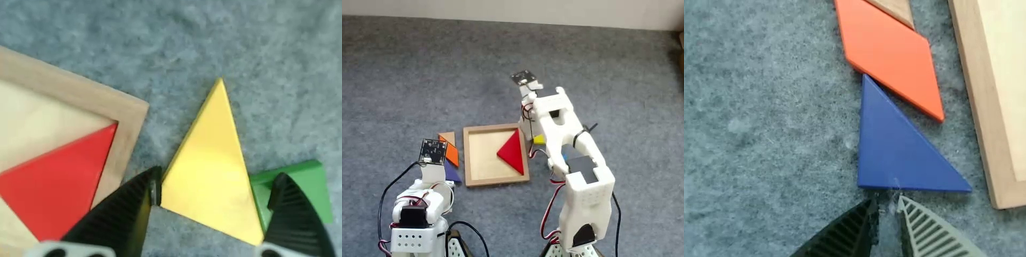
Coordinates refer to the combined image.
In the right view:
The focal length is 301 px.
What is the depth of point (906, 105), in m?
0.13
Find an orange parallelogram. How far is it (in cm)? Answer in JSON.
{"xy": [891, 54], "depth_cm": 12.5}
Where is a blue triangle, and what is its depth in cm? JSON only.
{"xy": [895, 150], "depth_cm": 12.3}
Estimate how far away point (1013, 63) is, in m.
0.13
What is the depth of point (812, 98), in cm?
13.5
